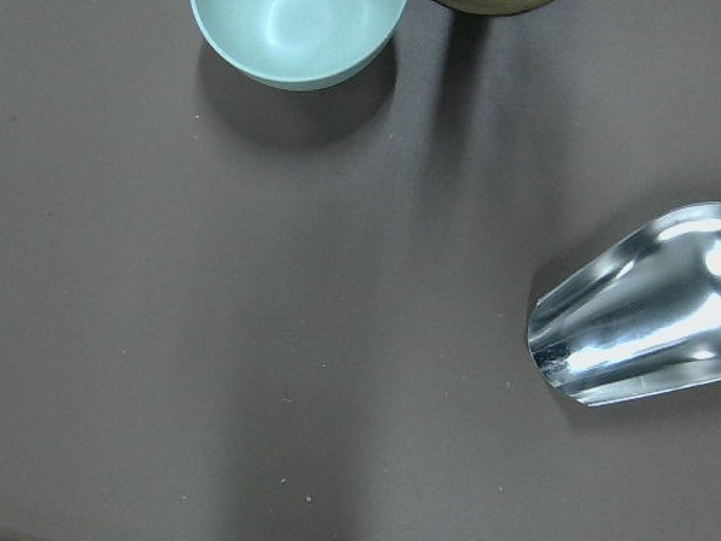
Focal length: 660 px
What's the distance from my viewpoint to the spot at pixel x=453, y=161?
16.9 inches.
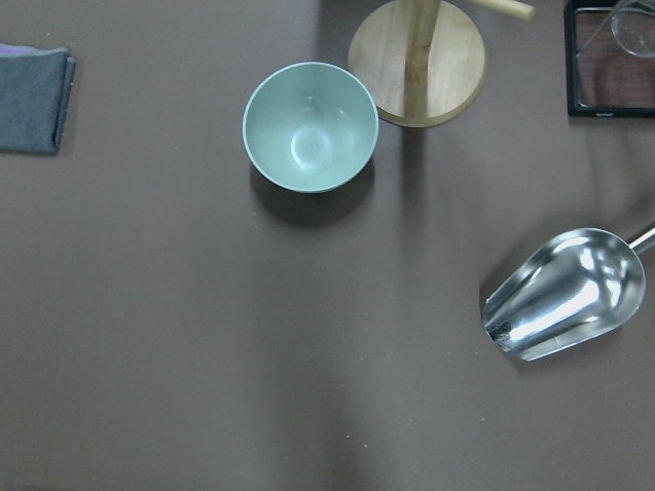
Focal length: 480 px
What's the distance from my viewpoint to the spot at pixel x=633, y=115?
19.4 inches.
